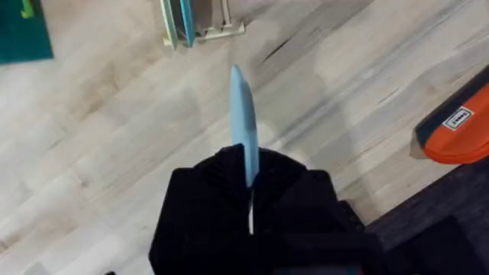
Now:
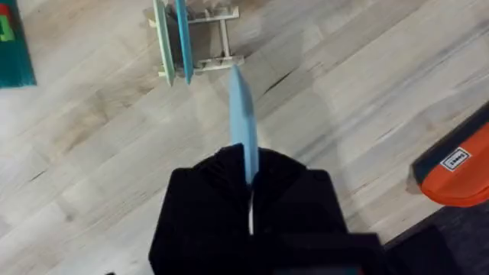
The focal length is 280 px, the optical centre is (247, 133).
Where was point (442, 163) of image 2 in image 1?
[445, 124]
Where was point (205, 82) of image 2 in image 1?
[208, 50]
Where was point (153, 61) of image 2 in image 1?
[159, 32]
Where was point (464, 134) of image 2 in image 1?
[467, 94]
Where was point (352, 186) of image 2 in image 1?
[355, 151]
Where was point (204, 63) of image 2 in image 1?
[206, 31]
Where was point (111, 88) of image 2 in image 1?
[121, 59]
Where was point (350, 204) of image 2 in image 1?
[353, 169]
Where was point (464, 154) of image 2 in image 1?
[467, 113]
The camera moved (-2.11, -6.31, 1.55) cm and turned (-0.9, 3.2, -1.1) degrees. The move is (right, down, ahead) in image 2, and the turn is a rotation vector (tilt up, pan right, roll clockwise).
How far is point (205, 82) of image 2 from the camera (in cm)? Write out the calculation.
Match in image 1: (208, 50)
Lens distortion: small
Without the rotation = (208, 50) rotated by (0.9, -3.2, 1.1) degrees = (193, 43)
Disparity in y = 43 - 82 = -39 px
Pixels from centre = 43 - 133 = -90 px
Depth = (focal length · move down - pixels from centre · move ahead) / disparity = (280 · (-6.31) - (-90) · 1.55) / (-39) = (-1766.8 - (-139.5)) / (-39) = -1627.3 / (-39) = 41.7 cm
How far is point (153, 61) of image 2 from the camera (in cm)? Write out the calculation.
Match in image 1: (159, 32)
Lens distortion: small
Without the rotation = (159, 32) rotated by (0.9, -3.2, 1.1) degrees = (143, 23)
Disparity in y = 23 - 61 = -38 px
Pixels from centre = 23 - 133 = -110 px
Depth = (focal length · move down - pixels from centre · move ahead) / disparity = (280 · (-6.31) - (-110) · 1.55) / (-38) = (-1766.8 - (-170.5)) / (-38) = -1596.3 / (-38) = 42.0 cm
